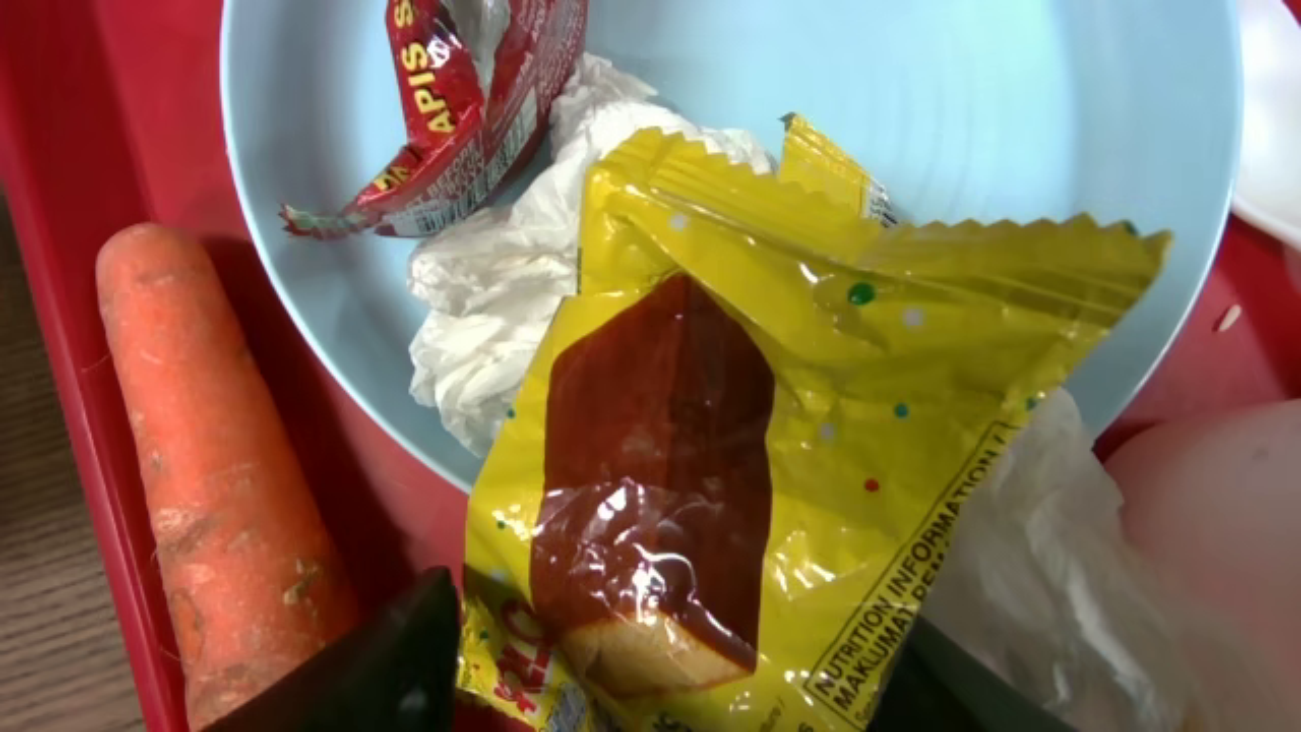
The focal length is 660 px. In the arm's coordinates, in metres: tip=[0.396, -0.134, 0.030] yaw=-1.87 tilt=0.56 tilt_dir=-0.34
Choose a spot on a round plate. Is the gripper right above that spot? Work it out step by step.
Round plate: pixel (1027, 110)
Where the gripper would land: (644, 601)
Gap right in the image ≈ 0.081 m
Gap up in the image ≈ 0.093 m
Image right, in the arm's axes = (cos(yaw), sin(yaw)) = (cos(-1.87), sin(-1.87)) = (-0.295, -0.956)
Image up, in the arm's axes = (-sin(yaw), cos(yaw)) = (0.956, -0.295)
Move = gap right × image right + gap up × image up = 0.081 × (-0.295, -0.956) + 0.093 × (0.956, -0.295) = (0.065, -0.105) m
New position = tip + move = (0.396, -0.134) + (0.065, -0.105) = (0.461, -0.239) m
Distance to move = √(0.065² + (-0.105)²) = 0.123 m
Lined up (within 0.02 m)? 0.123 ≥ 0.02, so no
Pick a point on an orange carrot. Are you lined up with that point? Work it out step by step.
Orange carrot: pixel (255, 582)
Where the gripper would land: (644, 601)
Gap right in the image ≈ -0.063 m
Gap up in the image ≈ 0.000 m
Image right, in the arm's axes = (cos(yaw), sin(yaw)) = (cos(-1.87), sin(-1.87)) = (-0.295, -0.956)
Image up, in the arm's axes = (-sin(yaw), cos(yaw)) = (0.956, -0.295)
Move = gap right × image right + gap up × image up = -0.063 × (-0.295, -0.956) + 0.000 × (0.956, -0.295) = (0.019, 0.060) m
New position = tip + move = (0.396, -0.134) + (0.019, 0.060) = (0.415, -0.074) m
Distance to move = √(0.019² + 0.060²) = 0.063 m
Lined up (within 0.02 m)? 0.063 ≥ 0.02, so no
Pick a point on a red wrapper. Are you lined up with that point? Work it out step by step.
Red wrapper: pixel (480, 90)
Where the gripper would land: (644, 601)
Gap right in the image ≈ -0.022 m
Gap up in the image ≈ 0.069 m
Image right, in the arm's axes = (cos(yaw), sin(yaw)) = (cos(-1.87), sin(-1.87)) = (-0.295, -0.956)
Image up, in the arm's axes = (-sin(yaw), cos(yaw)) = (0.956, -0.295)
Move = gap right × image right + gap up × image up = -0.022 × (-0.295, -0.956) + 0.069 × (0.956, -0.295) = (0.072, 0.001) m
New position = tip + move = (0.396, -0.134) + (0.072, 0.001) = (0.468, -0.133) m
Distance to move = √(0.072² + 0.001²) = 0.072 m
Lined up (within 0.02 m)? 0.072 ≥ 0.02, so no
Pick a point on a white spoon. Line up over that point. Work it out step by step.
White spoon: pixel (1267, 196)
Where the gripper would land: (644, 601)
Gap right in the image ≈ 0.126 m
Gap up in the image ≈ 0.073 m
Image right, in the arm's axes = (cos(yaw), sin(yaw)) = (cos(-1.87), sin(-1.87)) = (-0.295, -0.956)
Image up, in the arm's axes = (-sin(yaw), cos(yaw)) = (0.956, -0.295)
Move = gap right × image right + gap up × image up = 0.126 × (-0.295, -0.956) + 0.073 × (0.956, -0.295) = (0.033, -0.142) m
New position = tip + move = (0.396, -0.134) + (0.033, -0.142) = (0.429, -0.276) m
Distance to move = √(0.033² + (-0.142)²) = 0.146 m
Lined up already (within 0.02 m)? 0.146 ≥ 0.02, so no
